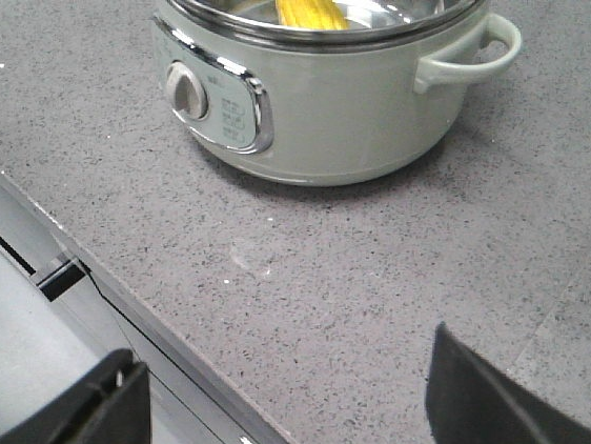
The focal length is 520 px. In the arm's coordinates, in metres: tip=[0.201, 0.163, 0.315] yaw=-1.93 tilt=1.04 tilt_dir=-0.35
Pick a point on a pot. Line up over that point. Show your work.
Pot: pixel (296, 105)
Spot straight below the gripper: below the picture
Error right in the picture ≈ 0.008 m
Error up in the picture ≈ 0.221 m
Picture right, in the arm's axes = (cos(yaw), sin(yaw)) = (cos(-1.93), sin(-1.93)) = (-0.352, -0.936)
Picture up, in the arm's axes = (-sin(yaw), cos(yaw)) = (0.936, -0.352)
Move = error right × picture right + error up × picture up = 0.008 × (-0.352, -0.936) + 0.221 × (0.936, -0.352) = (0.204, -0.085) m
Target = tip + move = (0.201, 0.163) + (0.204, -0.085) = (0.405, 0.078) m
Length of the move = √(0.204² + (-0.085)²) = 0.221 m
Lined up before the move (within 0.02 m)? 0.221 ≥ 0.02, so no
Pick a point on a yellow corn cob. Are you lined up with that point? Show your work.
Yellow corn cob: pixel (317, 20)
Spot straight below the gripper: below the picture
Error right in the picture ≈ 0.026 m
Error up in the picture ≈ 0.317 m
Picture right, in the arm's axes = (cos(yaw), sin(yaw)) = (cos(-1.93), sin(-1.93)) = (-0.352, -0.936)
Picture up, in the arm's axes = (-sin(yaw), cos(yaw)) = (0.936, -0.352)
Move = error right × picture right + error up × picture up = 0.026 × (-0.352, -0.936) + 0.317 × (0.936, -0.352) = (0.288, -0.136) m
Target = tip + move = (0.201, 0.163) + (0.288, -0.136) = (0.489, 0.027) m
Length of the move = √(0.288² + (-0.136)²) = 0.318 m
Lined up (within 0.02 m)? 0.318 ≥ 0.02, so no
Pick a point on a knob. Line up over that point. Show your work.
Knob: pixel (186, 94)
Spot straight below the gripper: below the picture
Error right in the picture ≈ -0.065 m
Error up in the picture ≈ 0.248 m
Picture right, in the arm's axes = (cos(yaw), sin(yaw)) = (cos(-1.93), sin(-1.93)) = (-0.352, -0.936)
Picture up, in the arm's axes = (-sin(yaw), cos(yaw)) = (0.936, -0.352)
Move = error right × picture right + error up × picture up = -0.065 × (-0.352, -0.936) + 0.248 × (0.936, -0.352) = (0.255, -0.026) m
Target = tip + move = (0.201, 0.163) + (0.255, -0.026) = (0.456, 0.137) m
Length of the move = √(0.255² + (-0.026)²) = 0.256 m
Lined up before the move (within 0.02 m)? 0.256 ≥ 0.02, so no
